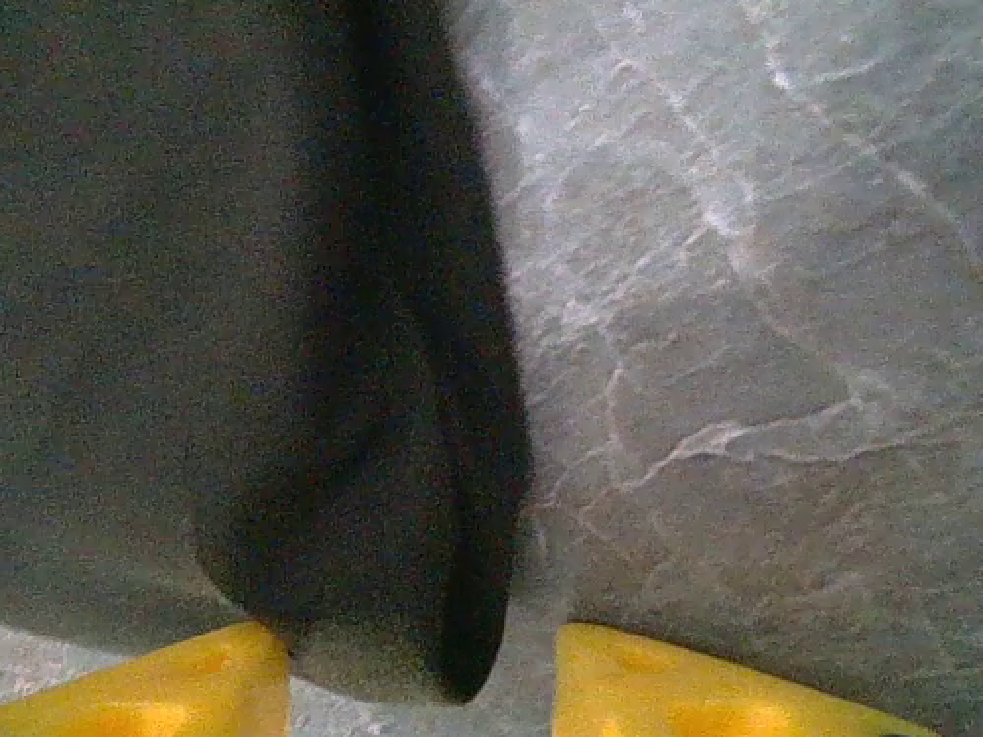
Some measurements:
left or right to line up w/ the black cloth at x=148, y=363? left
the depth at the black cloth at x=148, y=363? 0.107 m
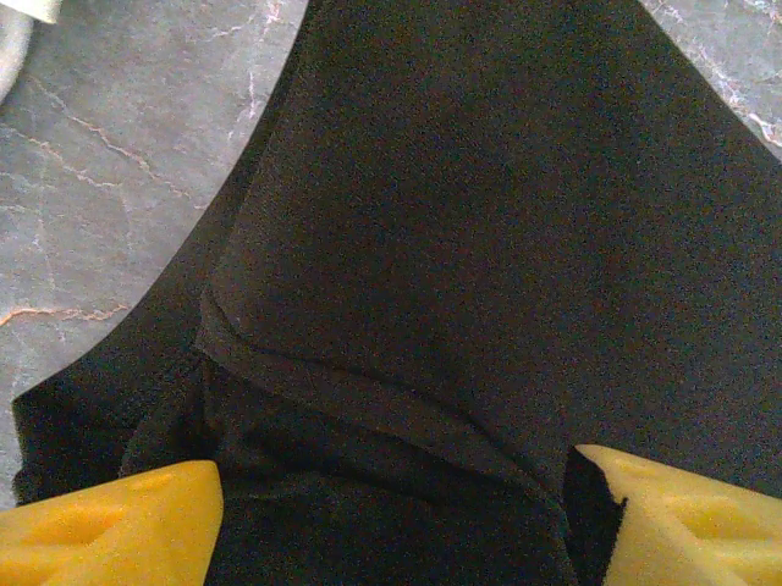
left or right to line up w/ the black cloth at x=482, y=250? right
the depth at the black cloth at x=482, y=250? 0.125 m
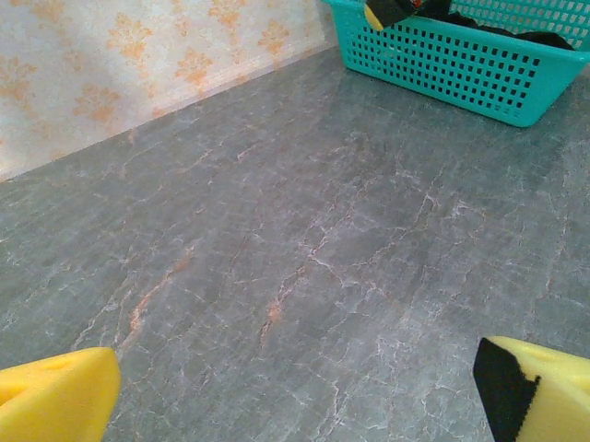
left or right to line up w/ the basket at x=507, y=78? right
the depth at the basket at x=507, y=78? 0.401 m
